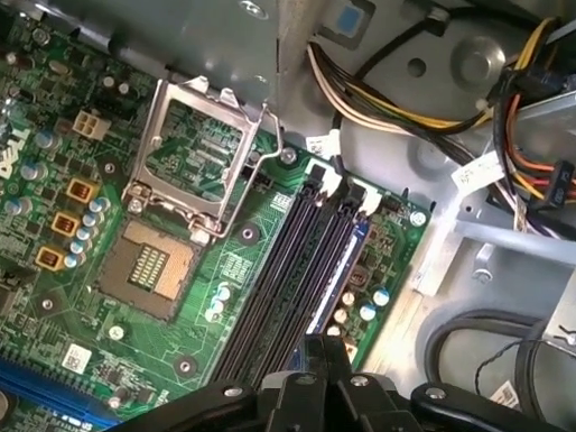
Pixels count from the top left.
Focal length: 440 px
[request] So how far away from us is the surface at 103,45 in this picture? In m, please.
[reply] 0.217 meters.
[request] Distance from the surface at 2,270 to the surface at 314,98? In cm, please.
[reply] 17.8 centimeters.
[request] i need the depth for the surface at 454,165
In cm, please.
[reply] 23.2 centimeters.
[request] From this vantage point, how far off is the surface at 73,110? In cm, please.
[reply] 21.4 centimeters.
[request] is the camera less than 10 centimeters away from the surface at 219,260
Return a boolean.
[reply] False
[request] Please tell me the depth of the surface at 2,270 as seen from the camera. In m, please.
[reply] 0.218 meters.
